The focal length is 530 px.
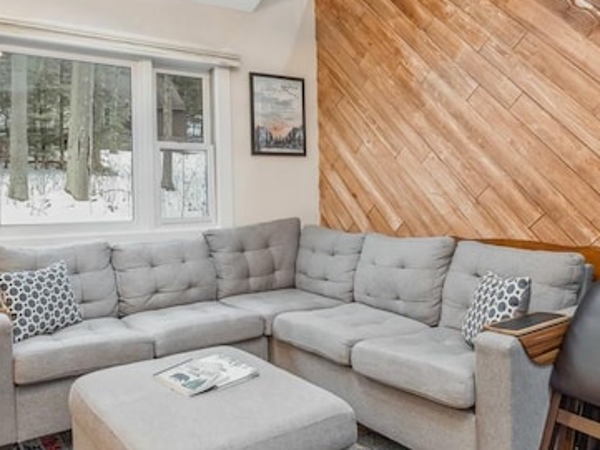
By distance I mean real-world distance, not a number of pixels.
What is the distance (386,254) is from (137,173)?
65.4 inches

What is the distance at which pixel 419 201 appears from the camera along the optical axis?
10.8 feet

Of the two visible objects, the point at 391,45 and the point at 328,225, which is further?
the point at 328,225

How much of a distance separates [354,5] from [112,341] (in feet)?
8.94

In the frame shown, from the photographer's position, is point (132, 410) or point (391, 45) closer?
point (132, 410)

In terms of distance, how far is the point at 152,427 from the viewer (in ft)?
4.82

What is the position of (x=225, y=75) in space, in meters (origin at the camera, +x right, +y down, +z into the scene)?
(-0.53, -1.05, 3.67)

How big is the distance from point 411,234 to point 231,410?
2074 mm

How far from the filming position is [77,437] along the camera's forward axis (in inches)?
71.8

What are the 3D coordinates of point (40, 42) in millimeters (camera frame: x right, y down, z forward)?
(-1495, -1054, 2965)

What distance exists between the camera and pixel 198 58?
11.5 ft

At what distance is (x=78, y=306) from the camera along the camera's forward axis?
109 inches

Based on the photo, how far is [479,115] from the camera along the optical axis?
9.48 feet

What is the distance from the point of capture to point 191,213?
12.1 ft

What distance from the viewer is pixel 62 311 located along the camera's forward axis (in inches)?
102

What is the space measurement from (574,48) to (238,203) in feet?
7.23

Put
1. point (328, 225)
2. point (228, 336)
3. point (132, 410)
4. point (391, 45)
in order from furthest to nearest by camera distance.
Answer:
point (328, 225)
point (391, 45)
point (228, 336)
point (132, 410)

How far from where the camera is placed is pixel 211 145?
373 cm

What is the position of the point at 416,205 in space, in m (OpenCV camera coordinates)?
(0.71, -0.13, 3.32)

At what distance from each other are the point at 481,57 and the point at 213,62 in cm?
172

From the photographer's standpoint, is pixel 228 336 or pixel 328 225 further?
pixel 328 225

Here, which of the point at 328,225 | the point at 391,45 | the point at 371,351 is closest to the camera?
the point at 371,351

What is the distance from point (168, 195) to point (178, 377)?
1.99 metres
